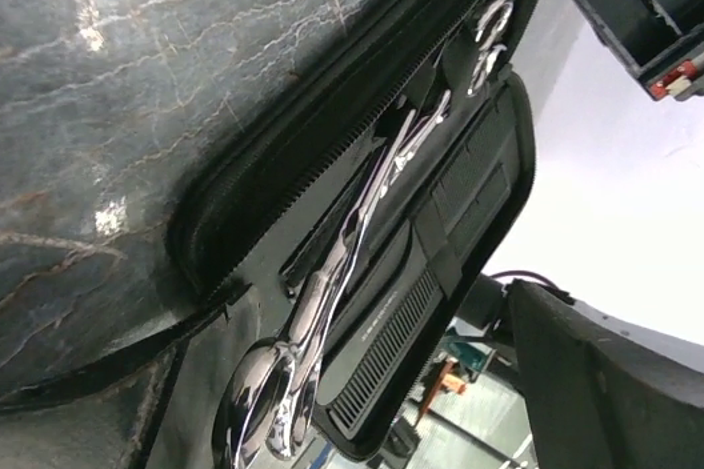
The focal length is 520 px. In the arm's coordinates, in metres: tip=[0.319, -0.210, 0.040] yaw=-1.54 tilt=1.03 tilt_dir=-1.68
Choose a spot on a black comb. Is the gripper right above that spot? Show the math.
Black comb: at (387, 349)
Spot straight below the gripper: (335, 264)
Offset right in the picture ~ 0.016 m
Offset up in the picture ~ -0.102 m
Picture right, in the arm's axes = (cos(yaw), sin(yaw)) = (cos(-1.54), sin(-1.54)) = (0.031, -1.000)
Picture up, in the arm's axes = (-sin(yaw), cos(yaw)) = (1.000, 0.031)
Move = offset right * picture right + offset up * picture up = 0.016 * (0.031, -1.000) + (-0.102) * (1.000, 0.031) = (-0.102, -0.019) m
Target = tip + move = (0.319, -0.210) + (-0.102, -0.019) = (0.217, -0.229) m
Distance to move = sqrt((-0.102)**2 + (-0.019)**2) = 0.104 m
Lined up (within 0.02 m)? 0.104 >= 0.02, so no
